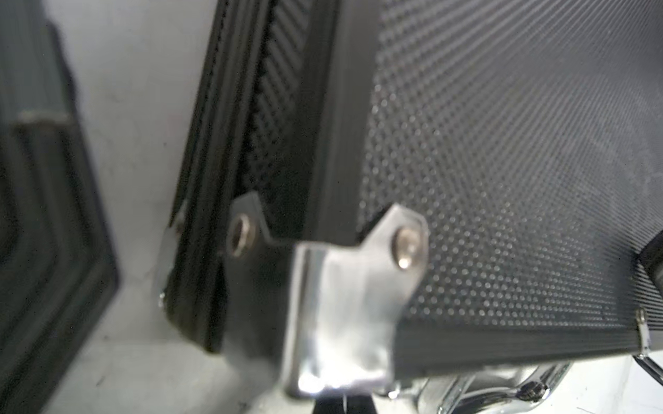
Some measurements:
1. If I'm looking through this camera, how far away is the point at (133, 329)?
0.079 m.
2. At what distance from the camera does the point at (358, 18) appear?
0.051 m.
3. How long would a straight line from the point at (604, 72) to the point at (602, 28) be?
0.017 m.
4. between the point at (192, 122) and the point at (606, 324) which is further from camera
The point at (606, 324).
